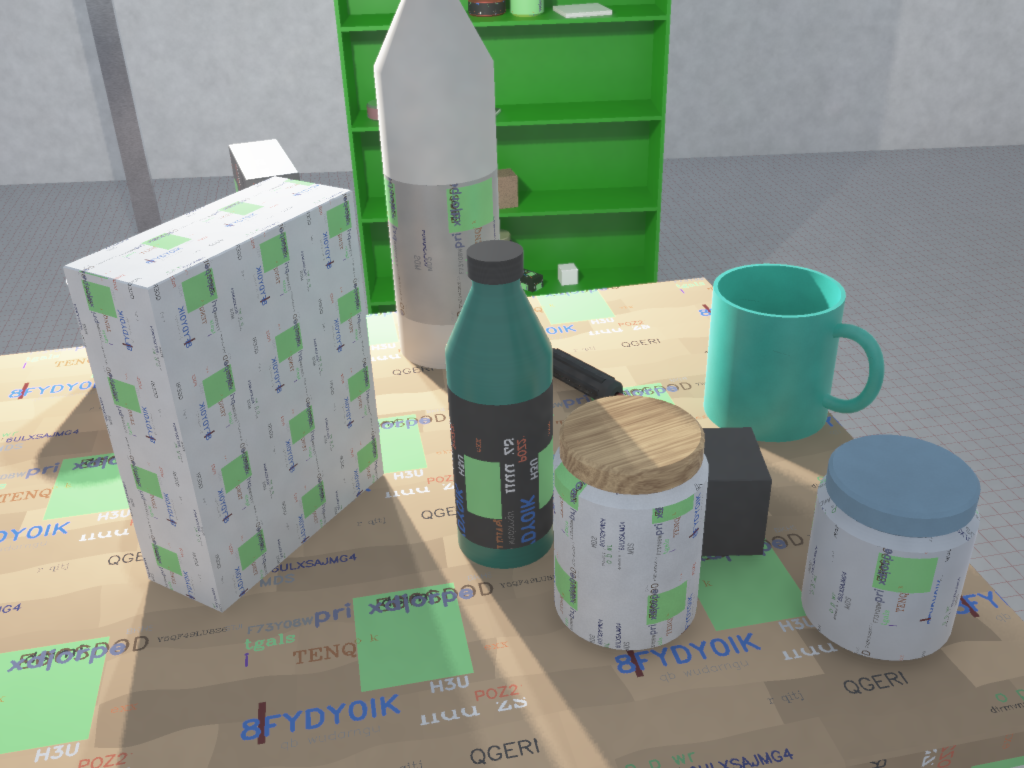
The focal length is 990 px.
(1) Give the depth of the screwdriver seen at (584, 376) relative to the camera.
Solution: About 0.753 m
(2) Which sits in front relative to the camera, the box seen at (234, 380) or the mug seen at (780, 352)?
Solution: The box
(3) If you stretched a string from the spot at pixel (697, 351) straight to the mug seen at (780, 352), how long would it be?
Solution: About 0.158 m
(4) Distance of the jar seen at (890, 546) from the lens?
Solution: About 0.478 m
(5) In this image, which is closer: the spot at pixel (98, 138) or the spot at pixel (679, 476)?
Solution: The spot at pixel (679, 476)
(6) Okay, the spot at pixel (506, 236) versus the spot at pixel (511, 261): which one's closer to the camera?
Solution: The spot at pixel (511, 261)
